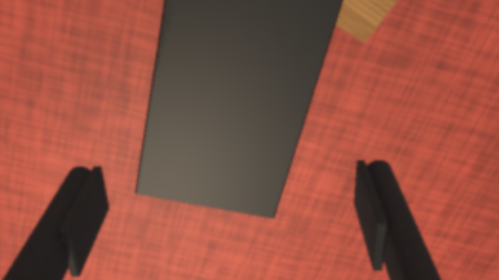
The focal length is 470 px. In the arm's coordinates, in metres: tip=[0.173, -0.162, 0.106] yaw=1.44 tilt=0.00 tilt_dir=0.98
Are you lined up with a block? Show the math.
Block: at (364, 5)
Spot straight below the gripper: (234, 129)
Error right in the picture ≈ 0.053 m
Error up in the picture ≈ 0.030 m
Picture right, in the arm's axes = (cos(yaw), sin(yaw)) = (cos(1.44), sin(1.44)) = (0.130, 0.991)
Picture up, in the arm's axes = (-sin(yaw), cos(yaw)) = (-0.991, 0.130)
Move = error right × picture right + error up × picture up = 0.053 × (0.130, 0.991) + 0.030 × (-0.991, 0.130) = (-0.023, 0.056) m
New position = tip + move = (0.173, -0.162) + (-0.023, 0.056) = (0.150, -0.106) m
Distance to move = √((-0.023)² + 0.056²) = 0.061 m
Lined up (within 0.02 m)? 0.061 ≥ 0.02, so no
